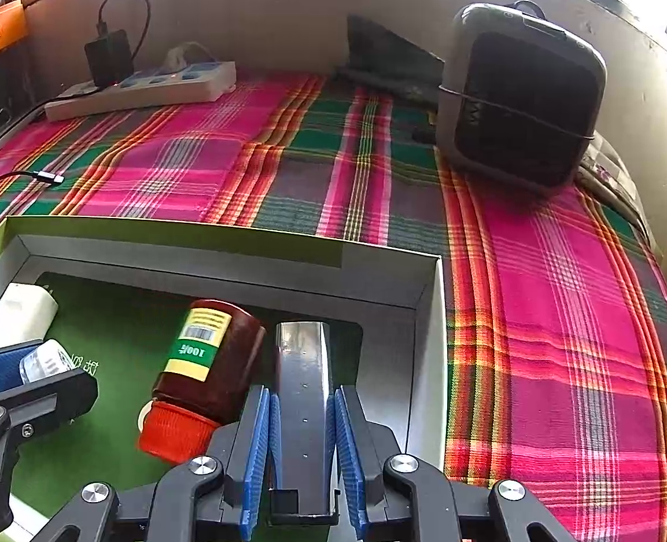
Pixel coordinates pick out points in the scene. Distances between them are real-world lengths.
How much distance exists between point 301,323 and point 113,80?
397 mm

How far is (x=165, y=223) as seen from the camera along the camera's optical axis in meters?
0.139

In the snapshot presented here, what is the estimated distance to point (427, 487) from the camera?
6.7 cm

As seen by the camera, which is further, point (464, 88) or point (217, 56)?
point (217, 56)

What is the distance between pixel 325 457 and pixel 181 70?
0.404 metres

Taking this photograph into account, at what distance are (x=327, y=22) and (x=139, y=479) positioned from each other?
444 mm

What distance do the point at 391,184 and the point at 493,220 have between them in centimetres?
7.2

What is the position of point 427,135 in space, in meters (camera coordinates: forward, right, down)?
(0.288, 0.083, -0.118)

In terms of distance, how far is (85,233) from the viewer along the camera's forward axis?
0.485 ft

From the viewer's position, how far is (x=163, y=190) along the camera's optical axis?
0.214m

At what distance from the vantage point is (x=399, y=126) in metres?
0.299

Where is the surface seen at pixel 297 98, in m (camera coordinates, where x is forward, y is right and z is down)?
(0.330, -0.033, -0.176)

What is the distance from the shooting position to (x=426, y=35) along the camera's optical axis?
330 mm

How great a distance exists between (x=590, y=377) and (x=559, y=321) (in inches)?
1.42

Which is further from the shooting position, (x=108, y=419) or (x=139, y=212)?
(x=139, y=212)

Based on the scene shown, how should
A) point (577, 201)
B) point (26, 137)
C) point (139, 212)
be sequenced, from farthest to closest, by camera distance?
1. point (26, 137)
2. point (577, 201)
3. point (139, 212)

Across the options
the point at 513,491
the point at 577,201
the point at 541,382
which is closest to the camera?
the point at 513,491

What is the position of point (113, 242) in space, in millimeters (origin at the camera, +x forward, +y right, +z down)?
(148, -105, -16)

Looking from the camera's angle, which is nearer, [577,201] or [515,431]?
[515,431]

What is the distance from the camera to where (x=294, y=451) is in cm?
10.3

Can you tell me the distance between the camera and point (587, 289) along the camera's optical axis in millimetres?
186

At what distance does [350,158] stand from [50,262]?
0.693 ft

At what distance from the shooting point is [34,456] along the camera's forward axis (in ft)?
0.310
